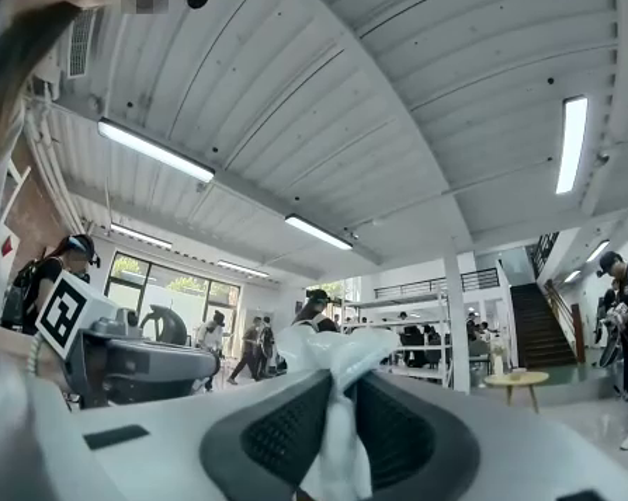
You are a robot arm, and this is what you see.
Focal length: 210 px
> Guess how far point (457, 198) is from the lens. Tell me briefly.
Around 2.36m.
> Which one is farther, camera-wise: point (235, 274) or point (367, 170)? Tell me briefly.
Point (235, 274), I'd say.
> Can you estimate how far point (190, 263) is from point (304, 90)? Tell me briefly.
Looks like 4.93m.
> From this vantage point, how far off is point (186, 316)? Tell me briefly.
Depth: 4.85m.
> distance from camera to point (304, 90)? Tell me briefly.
Looks like 1.53m.
